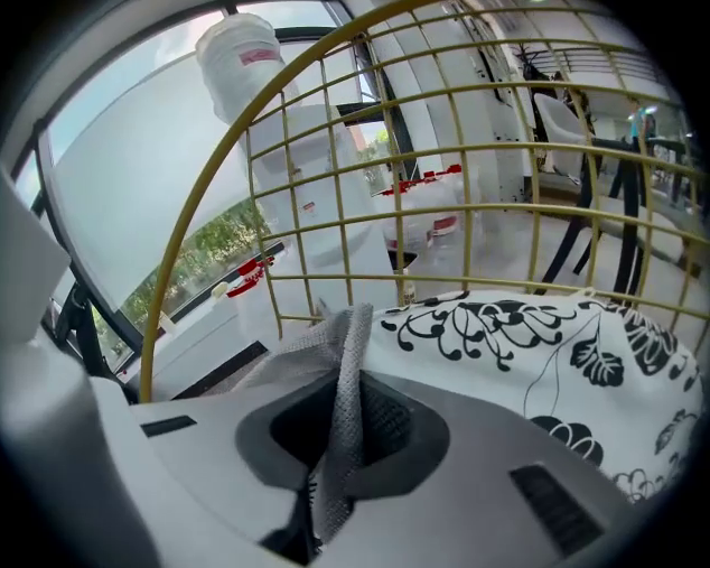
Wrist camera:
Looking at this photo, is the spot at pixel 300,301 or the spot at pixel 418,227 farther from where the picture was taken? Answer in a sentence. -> Depth comparison of the spot at pixel 300,301 and the spot at pixel 418,227: the farther is the spot at pixel 418,227.
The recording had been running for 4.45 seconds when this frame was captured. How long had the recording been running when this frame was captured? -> The recording had been running for 4.45 seconds.
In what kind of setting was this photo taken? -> It was taken indoors, in a bright room with large windows.
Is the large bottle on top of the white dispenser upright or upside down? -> Upside down
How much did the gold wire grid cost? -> Can't tell from the photo
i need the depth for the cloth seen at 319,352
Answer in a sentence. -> Measured from the camera, the cloth seen at 319,352 is 0.115 metres away.
